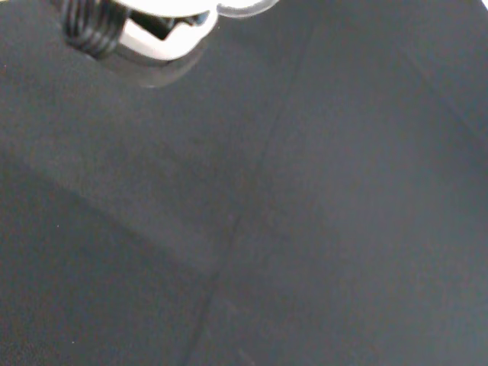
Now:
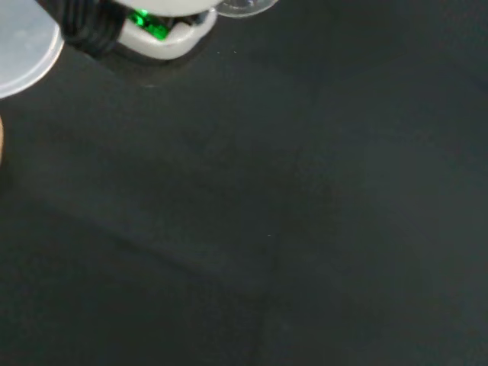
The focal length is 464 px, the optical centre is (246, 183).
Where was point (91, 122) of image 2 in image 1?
[67, 66]
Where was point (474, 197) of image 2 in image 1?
[425, 208]
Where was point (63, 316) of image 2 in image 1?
[12, 263]
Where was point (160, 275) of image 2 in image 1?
[120, 236]
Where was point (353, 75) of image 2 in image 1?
[331, 72]
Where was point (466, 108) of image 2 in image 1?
[428, 123]
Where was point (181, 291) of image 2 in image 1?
[140, 256]
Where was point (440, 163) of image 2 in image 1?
[399, 170]
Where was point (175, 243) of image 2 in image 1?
[140, 206]
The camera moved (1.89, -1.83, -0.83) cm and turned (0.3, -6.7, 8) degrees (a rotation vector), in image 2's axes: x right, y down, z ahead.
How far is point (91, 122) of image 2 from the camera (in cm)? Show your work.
Match in image 1: (67, 66)
Lens distortion: small
Corrected for the turn = (67, 66) rotated by (-0.3, 6.7, -8) degrees = (113, 94)
Disparity in y = 94 - 122 = -28 px
Pixels from centre = 94 - 183 = -89 px
Depth = (focal length * move down - pixels from centre * move ahead) / disparity = (464 * (-1.83) - (-89) * (-0.83)) / (-28) = (-849.12 - 73.87) / (-28) = -922.99 / (-28) = 33.0 cm
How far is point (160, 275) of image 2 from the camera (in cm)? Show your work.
Match in image 1: (120, 236)
Lens distortion: small
Corrected for the turn = (120, 236) rotated by (-0.3, 6.7, -8) degrees = (185, 250)
Disparity in x = 185 - 160 = 25 px
Pixels from centre = 185 - 246 = -61 px
Depth = (focal length * move right - pixels from centre * move ahead) / disparity = (464 * 1.89 - (-61) * (-0.83)) / 25 = (876.96 - 50.63) / 25 = 826.33 / 25 = 33.1 cm
